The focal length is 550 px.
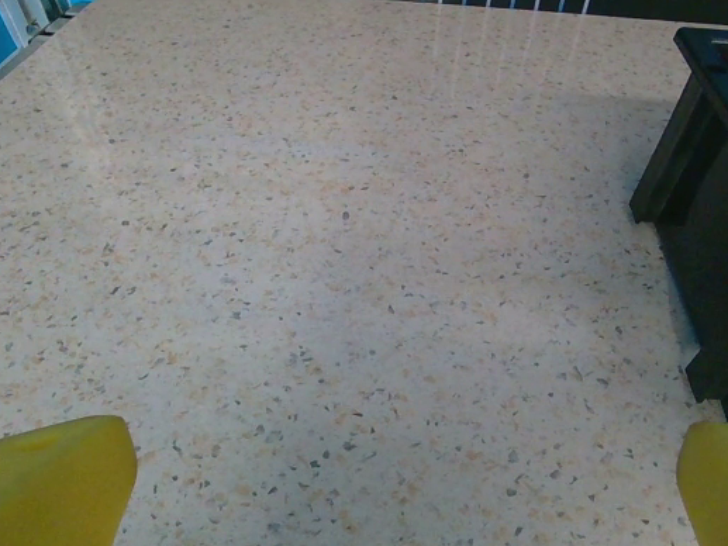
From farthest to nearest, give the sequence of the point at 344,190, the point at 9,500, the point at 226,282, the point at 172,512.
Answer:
the point at 344,190
the point at 226,282
the point at 172,512
the point at 9,500

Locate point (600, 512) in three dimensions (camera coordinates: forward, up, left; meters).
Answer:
(0.167, -0.074, -0.073)

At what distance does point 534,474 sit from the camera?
175 millimetres

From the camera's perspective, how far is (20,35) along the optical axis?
0.421 m

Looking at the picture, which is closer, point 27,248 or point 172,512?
point 172,512

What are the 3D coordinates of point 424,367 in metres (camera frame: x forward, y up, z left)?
(0.201, -0.035, -0.022)

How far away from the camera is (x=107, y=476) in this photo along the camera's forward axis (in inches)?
3.62

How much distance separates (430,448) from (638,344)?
9.3 centimetres

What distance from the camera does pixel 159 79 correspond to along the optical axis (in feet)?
1.095

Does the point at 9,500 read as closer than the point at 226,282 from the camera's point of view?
Yes

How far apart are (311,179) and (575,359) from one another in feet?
0.486

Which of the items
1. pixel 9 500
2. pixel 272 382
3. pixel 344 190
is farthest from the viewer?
pixel 344 190

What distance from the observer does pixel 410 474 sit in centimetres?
17.6

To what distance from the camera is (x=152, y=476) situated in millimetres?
177

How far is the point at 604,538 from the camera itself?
0.162 meters

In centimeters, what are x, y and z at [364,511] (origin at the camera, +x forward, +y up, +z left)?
(16.9, -7.2, 0.0)

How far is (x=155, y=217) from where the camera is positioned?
253 millimetres

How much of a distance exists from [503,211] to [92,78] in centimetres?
25.9

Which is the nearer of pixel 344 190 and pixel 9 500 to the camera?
pixel 9 500

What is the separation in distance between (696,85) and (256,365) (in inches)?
7.77

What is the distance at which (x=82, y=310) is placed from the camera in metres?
0.220

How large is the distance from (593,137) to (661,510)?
0.658 feet

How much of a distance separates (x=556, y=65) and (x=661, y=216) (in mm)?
155
